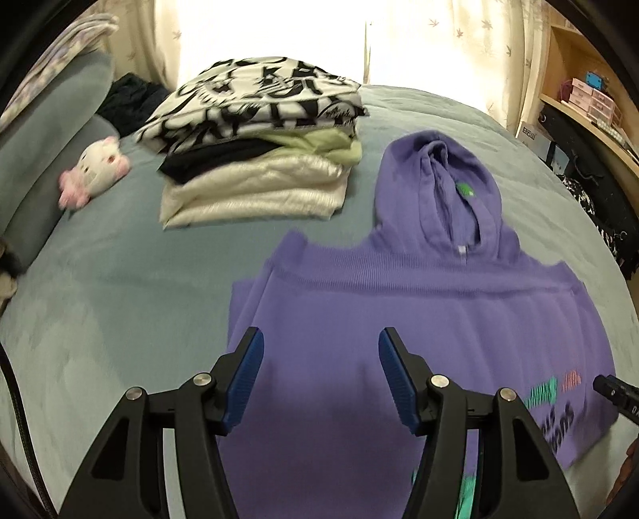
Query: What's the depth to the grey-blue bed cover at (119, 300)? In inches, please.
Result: 9.3
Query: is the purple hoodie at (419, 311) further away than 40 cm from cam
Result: no
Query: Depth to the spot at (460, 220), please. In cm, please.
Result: 29.7
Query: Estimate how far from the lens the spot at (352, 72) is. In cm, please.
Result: 86.2
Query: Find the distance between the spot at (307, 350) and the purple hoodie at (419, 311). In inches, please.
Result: 4.3
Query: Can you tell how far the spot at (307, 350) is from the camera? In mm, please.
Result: 192
